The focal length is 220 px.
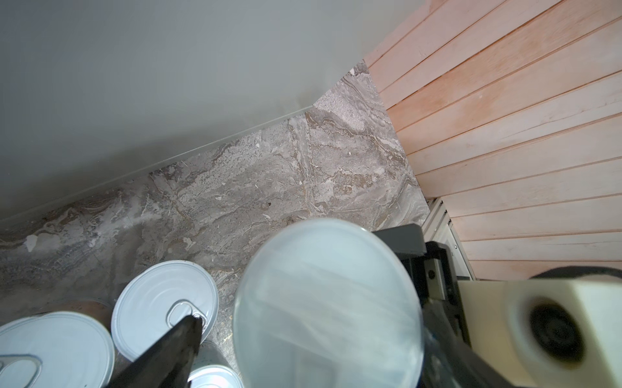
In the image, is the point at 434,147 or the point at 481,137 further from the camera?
the point at 434,147

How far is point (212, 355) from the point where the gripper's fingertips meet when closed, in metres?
0.17

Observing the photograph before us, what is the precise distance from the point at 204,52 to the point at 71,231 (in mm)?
203

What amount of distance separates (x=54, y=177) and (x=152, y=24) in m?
0.14

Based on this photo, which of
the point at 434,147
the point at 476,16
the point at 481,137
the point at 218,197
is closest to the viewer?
the point at 218,197

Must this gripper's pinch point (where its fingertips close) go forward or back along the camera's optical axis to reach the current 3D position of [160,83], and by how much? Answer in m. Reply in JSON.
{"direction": "forward", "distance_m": 0.031}

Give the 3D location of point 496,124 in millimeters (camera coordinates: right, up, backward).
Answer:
(432, 159, -491)

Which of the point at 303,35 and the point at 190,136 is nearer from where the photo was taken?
the point at 303,35

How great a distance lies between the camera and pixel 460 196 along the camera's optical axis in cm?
60.3

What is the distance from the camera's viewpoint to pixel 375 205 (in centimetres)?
45.6

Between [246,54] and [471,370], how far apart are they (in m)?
0.18

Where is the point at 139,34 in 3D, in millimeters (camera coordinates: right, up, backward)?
(-69, 65, -91)

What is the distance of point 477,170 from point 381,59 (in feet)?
1.20

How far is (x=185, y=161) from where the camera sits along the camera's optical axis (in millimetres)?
263

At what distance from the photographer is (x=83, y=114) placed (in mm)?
114

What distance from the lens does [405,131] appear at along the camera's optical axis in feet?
2.04

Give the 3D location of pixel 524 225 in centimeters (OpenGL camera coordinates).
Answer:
(54.5, -5.8, -53.8)

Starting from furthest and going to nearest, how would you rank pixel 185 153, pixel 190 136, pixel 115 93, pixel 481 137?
pixel 481 137
pixel 185 153
pixel 190 136
pixel 115 93

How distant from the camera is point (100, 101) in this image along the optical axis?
0.11 meters

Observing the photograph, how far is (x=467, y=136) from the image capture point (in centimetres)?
53.3

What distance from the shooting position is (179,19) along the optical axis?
0.311 ft

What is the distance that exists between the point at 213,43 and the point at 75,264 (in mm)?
220

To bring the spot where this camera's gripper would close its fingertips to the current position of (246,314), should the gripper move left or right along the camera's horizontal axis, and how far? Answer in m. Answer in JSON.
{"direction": "left", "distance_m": 0.021}

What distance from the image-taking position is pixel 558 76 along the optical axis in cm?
40.5

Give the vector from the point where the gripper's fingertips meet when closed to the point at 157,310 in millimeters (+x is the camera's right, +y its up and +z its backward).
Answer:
(-117, -32, -82)

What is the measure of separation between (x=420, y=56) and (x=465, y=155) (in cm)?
25.5

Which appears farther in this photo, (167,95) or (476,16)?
(476,16)
